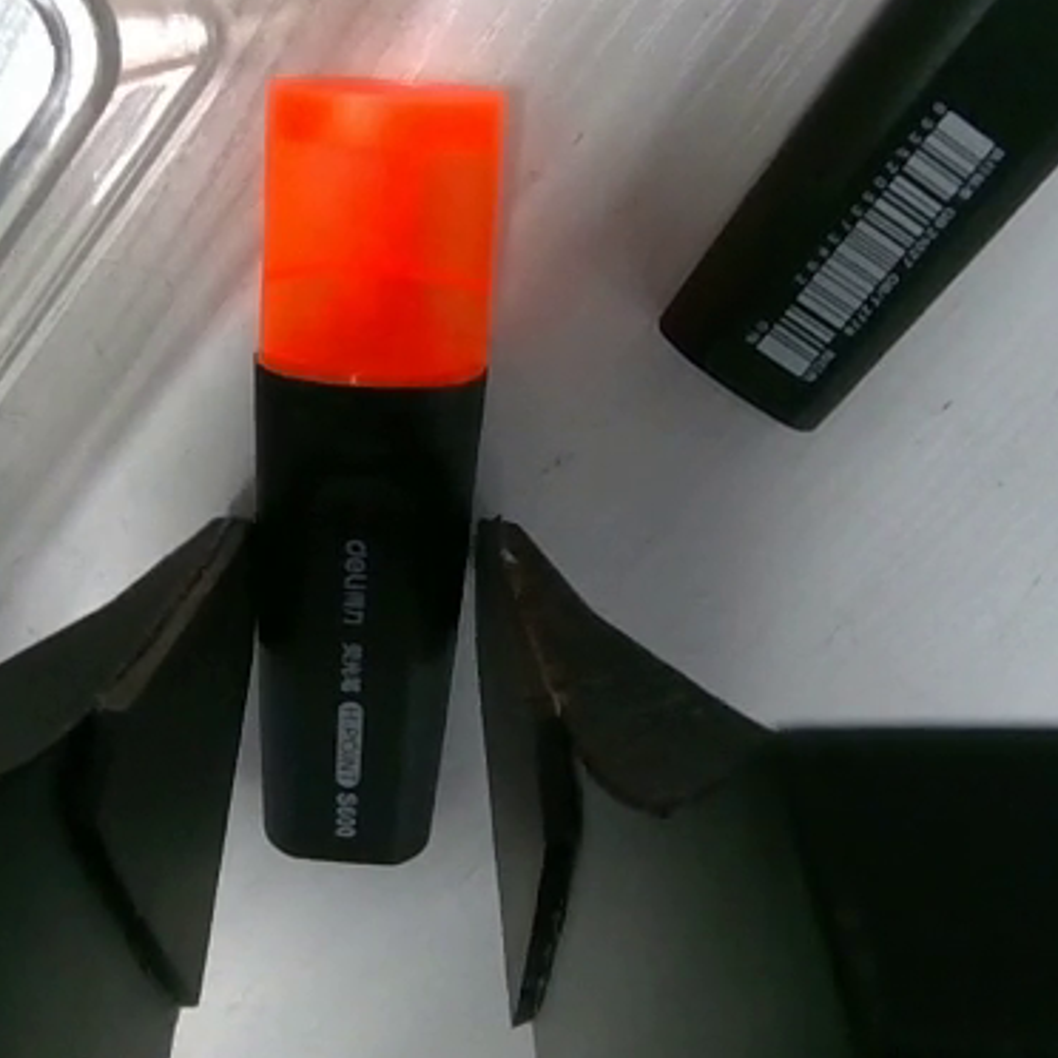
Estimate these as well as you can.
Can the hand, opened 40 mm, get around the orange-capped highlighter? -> yes
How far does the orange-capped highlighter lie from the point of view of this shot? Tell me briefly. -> 116 mm.
